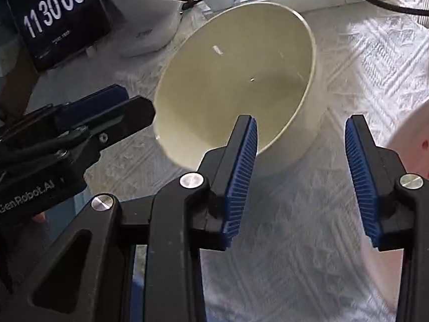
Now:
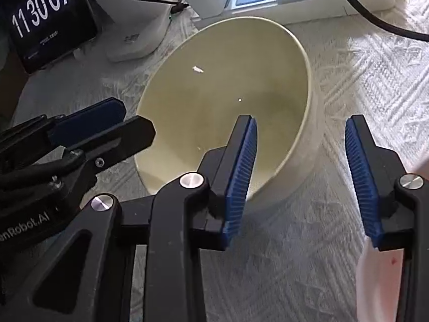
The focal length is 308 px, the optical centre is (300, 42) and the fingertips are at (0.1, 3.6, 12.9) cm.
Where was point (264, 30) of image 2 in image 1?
[272, 14]
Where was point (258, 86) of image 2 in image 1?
[264, 67]
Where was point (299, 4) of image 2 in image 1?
out of view
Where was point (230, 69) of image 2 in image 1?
[239, 54]
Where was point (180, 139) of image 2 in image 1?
[194, 118]
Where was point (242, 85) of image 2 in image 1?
[250, 68]
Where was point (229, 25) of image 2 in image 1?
[239, 12]
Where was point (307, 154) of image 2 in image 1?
[311, 125]
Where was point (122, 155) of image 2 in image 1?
[125, 131]
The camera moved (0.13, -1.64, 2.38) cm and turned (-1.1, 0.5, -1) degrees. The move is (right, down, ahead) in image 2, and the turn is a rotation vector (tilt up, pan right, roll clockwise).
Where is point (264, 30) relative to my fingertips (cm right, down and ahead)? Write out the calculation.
Same point in image 1: (272, 14)
Lens distortion: small
Corrected for the turn = (272, 14) rotated by (1.1, -0.5, 1) degrees = (270, 7)
Disparity in y = 7 - 30 = -23 px
Pixels from centre = 7 - 42 = -35 px
Depth = (focal length × move down - pixels from centre × move ahead) / disparity = (308 × (-1.64) - (-35) × 2.38) / (-23) = (-505.12 - (-83.3)) / (-23) = -421.82 / (-23) = 18.3 cm
Right of the camera = (x - centre x) × depth / focal length = (264 - 300) × 18.3 / 308 = -2.1 cm
Down from the camera = (y - centre y) × depth / focal length = (30 - 42) × 18.3 / 308 = -0.7 cm
From the fingertips = (right, down, depth) - fingertips = (-2.1, -0.7, 18.3) - (0.1, 3.6, 12.9) = (-2.2, -4.3, 5.4) cm
Is that point where the fingertips would close? no
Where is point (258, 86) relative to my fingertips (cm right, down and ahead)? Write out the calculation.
Same point in image 1: (264, 67)
Lens distortion: small
Corrected for the turn = (264, 67) rotated by (1.1, -0.5, 1) degrees = (261, 60)
Disparity in y = 60 - 86 = -26 px
Pixels from centre = 60 - 42 = 18 px
Depth = (focal length × move down - pixels from centre × move ahead) / disparity = (308 × (-1.64) - 18 × 2.38) / (-26) = (-505.12 - 42.84) / (-26) = -547.96 / (-26) = 21.1 cm
Right of the camera = (x - centre x) × depth / focal length = (258 - 300) × 21.1 / 308 = -2.9 cm
Down from the camera = (y - centre y) × depth / focal length = (86 - 42) × 21.1 / 308 = 3.0 cm
From the fingertips = (right, down, depth) - fingertips = (-2.9, 3.0, 21.1) - (0.1, 3.6, 12.9) = (-3.0, -0.6, 8.2) cm
Is that point where the fingertips would close? no
